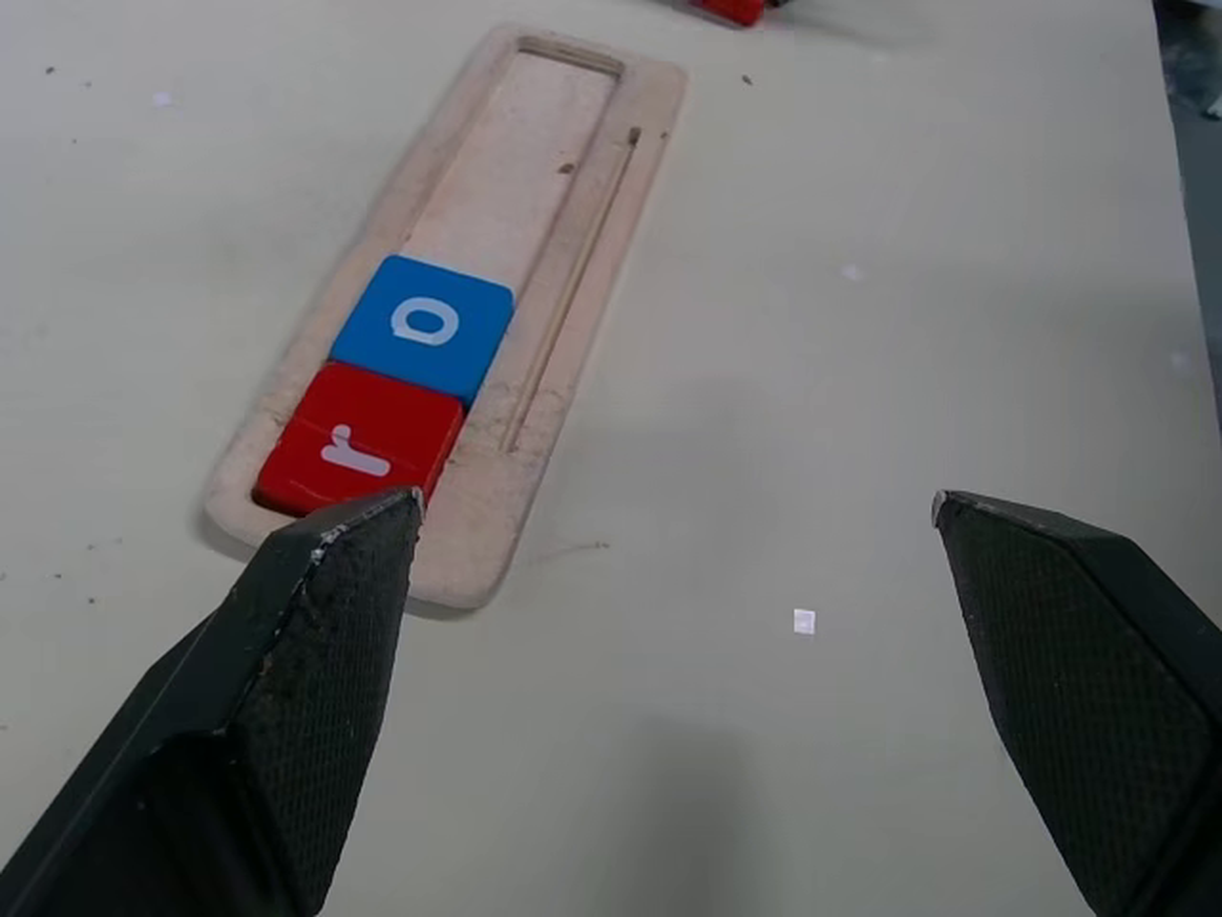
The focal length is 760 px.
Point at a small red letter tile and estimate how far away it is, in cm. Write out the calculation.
Location: (363, 434)
Edges: (284, 429), (438, 476)
Size in the image = √((438 - 284)² + (476 - 429)²) = 161 px
Real size ≈ 3.1 cm
Depth = focal length · real size / size in the image = 760 · 3.1 / 161 = 14.6 cm
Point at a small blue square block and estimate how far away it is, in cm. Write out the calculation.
Location: (426, 325)
Edges: (359, 302), (495, 350)
Size in the image = √((495 - 359)² + (350 - 302)²) = 144 px
Real size ≈ 3.1 cm
Depth = focal length · real size / size in the image = 760 · 3.1 / 144 = 16.4 cm
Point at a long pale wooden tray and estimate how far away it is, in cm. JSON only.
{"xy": [520, 190], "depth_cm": 19.0}
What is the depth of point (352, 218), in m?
0.182
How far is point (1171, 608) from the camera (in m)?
0.067
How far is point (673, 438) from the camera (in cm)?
16.3
